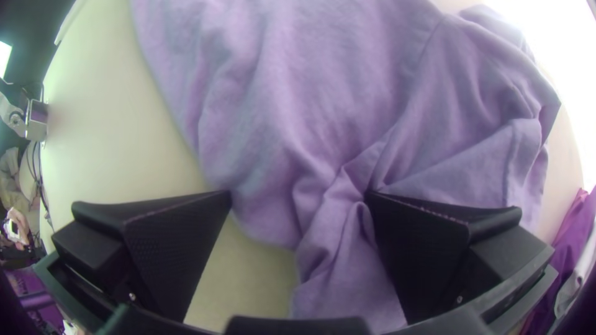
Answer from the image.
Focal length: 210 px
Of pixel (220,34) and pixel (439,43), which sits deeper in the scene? pixel (220,34)
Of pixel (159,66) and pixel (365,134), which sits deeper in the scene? pixel (159,66)
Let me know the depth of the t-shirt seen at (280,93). 0.093 metres
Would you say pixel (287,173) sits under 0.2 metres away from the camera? yes
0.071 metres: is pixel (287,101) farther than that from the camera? yes
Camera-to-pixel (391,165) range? 0.088 metres
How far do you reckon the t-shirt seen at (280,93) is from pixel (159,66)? 0.106 metres
